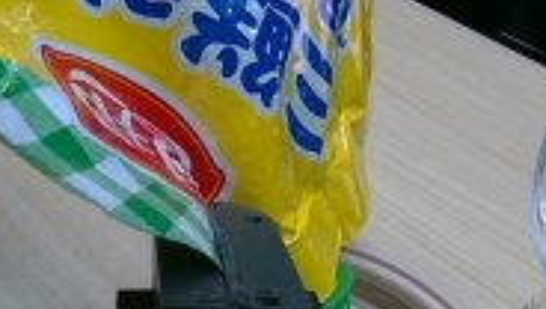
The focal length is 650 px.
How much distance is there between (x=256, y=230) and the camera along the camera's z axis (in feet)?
0.324

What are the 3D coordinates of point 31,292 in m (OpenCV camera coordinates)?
(-0.092, 0.052, 0.231)

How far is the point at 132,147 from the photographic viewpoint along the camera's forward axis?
0.310 ft

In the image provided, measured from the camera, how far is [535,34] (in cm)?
194.9

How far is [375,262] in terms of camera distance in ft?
0.523

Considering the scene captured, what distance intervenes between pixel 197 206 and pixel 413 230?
252mm

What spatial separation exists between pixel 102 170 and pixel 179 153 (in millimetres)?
17

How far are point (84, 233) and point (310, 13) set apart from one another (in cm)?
17.7

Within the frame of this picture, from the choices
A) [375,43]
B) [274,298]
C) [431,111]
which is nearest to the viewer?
[274,298]

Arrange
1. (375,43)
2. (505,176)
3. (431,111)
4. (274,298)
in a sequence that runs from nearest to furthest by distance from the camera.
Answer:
(274,298), (505,176), (431,111), (375,43)

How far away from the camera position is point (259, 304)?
0.079m

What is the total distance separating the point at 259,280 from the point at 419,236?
0.861ft

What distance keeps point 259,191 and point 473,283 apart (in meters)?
0.230

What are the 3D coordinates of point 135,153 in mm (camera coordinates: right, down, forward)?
(-21, 0, 95)

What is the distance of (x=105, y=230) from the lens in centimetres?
27.0

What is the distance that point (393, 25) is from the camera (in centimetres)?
55.9

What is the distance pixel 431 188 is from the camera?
0.377 m

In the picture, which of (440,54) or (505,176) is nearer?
(505,176)

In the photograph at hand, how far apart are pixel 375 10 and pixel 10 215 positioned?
0.409m

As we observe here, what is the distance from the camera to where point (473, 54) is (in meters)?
0.556

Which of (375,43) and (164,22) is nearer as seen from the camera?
(164,22)

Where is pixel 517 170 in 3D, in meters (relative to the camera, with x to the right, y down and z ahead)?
(0.143, 0.011, 0.421)

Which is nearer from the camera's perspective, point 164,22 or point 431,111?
point 164,22
